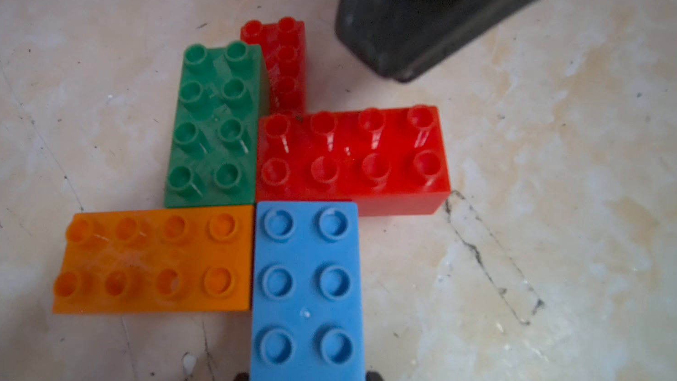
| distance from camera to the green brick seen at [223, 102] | 11 cm. |
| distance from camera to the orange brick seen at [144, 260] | 9 cm. |
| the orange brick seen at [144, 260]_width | 3 cm. |
